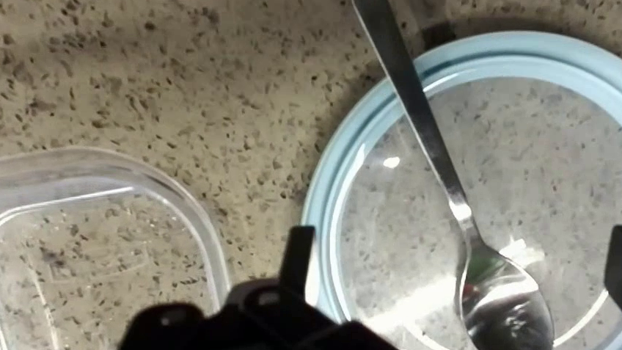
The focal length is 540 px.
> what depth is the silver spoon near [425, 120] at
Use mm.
The depth of the silver spoon near [425, 120] is 227 millimetres.
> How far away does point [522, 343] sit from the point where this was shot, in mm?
The estimated depth of point [522, 343] from the camera is 248 millimetres.
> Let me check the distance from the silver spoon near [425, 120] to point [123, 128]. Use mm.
As the crow flies, the silver spoon near [425, 120] to point [123, 128] is 129 millimetres.
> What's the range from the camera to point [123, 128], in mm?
Point [123, 128] has a depth from the camera of 240 millimetres.
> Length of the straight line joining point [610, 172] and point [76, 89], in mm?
The actual distance between point [610, 172] and point [76, 89] is close to 242 millimetres.
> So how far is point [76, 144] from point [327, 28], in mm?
Measured in 3D, the distance from point [76, 144] to point [327, 28] is 118 millimetres.
